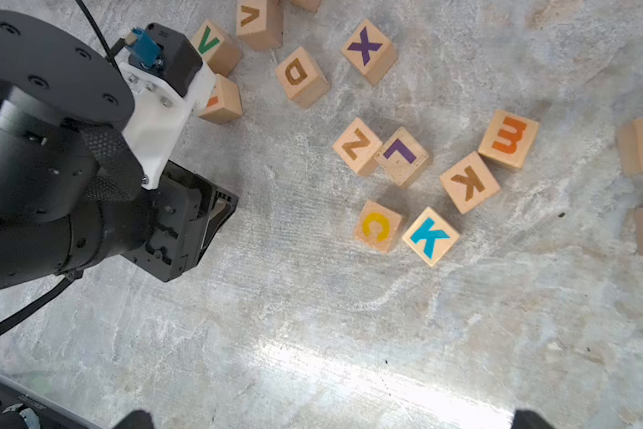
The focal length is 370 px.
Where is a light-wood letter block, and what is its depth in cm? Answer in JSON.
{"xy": [430, 237], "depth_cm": 26.4}
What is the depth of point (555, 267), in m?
0.263
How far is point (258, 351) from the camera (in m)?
0.346
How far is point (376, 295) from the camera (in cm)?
30.8
